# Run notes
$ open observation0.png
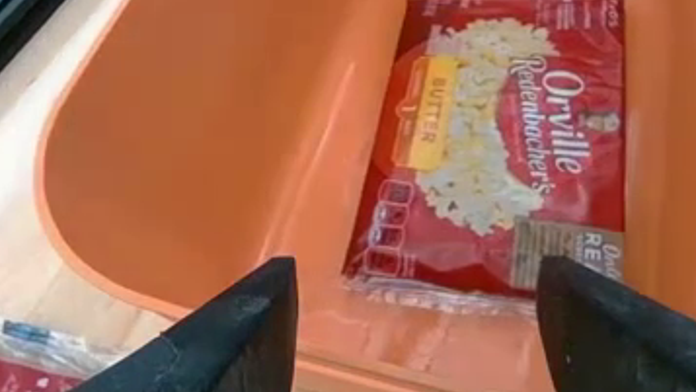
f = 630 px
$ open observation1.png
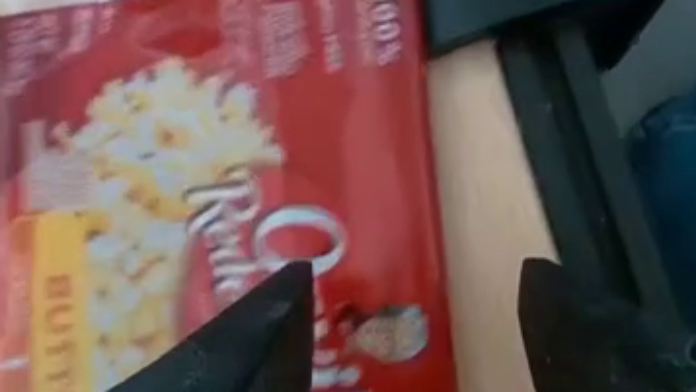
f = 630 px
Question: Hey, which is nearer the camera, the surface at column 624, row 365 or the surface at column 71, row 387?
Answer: the surface at column 624, row 365

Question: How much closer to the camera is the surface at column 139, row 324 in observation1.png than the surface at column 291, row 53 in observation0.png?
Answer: 14 centimeters

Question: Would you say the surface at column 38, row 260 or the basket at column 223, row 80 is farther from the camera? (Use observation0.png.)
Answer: the surface at column 38, row 260

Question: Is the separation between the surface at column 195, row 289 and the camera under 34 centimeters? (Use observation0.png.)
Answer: yes

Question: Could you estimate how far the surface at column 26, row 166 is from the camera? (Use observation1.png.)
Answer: around 14 centimeters

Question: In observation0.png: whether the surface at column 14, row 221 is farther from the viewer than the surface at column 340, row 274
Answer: yes

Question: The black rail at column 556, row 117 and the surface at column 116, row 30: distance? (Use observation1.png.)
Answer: around 10 centimeters

